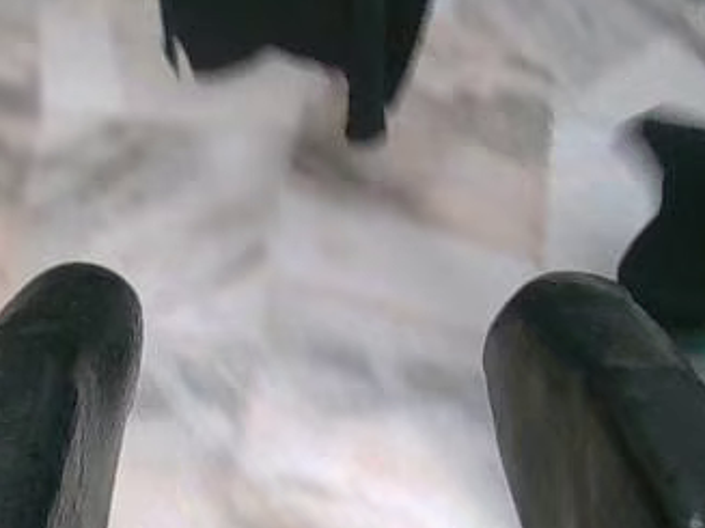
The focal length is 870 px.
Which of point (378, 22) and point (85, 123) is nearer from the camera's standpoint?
point (378, 22)

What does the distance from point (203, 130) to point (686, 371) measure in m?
1.008

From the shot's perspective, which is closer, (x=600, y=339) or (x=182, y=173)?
(x=600, y=339)

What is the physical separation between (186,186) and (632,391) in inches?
37.60

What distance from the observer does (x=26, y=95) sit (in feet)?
3.547

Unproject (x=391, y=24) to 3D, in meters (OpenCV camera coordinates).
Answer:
(0.032, -0.209, 0.771)

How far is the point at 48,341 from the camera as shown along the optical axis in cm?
7.5

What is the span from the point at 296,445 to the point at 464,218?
32.0 centimetres

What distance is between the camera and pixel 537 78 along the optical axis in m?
1.092

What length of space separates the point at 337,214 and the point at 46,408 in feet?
3.010

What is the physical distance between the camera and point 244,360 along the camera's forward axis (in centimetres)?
88.4

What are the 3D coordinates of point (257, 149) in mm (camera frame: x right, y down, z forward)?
(-115, -135, 1031)

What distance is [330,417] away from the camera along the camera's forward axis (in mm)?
857

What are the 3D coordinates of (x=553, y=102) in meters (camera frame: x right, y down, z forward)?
(0.236, -0.192, 1.072)

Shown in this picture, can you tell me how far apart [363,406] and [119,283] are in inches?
30.72

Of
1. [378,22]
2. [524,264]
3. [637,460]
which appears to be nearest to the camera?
[637,460]

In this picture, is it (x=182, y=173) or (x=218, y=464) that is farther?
(x=182, y=173)

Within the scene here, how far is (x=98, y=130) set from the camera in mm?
1048

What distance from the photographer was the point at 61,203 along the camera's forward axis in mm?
984

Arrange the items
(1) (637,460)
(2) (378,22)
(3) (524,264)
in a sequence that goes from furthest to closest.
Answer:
1. (3) (524,264)
2. (2) (378,22)
3. (1) (637,460)

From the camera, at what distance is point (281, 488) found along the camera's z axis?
0.819 meters

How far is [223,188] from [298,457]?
336mm

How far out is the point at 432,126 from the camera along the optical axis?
1053mm
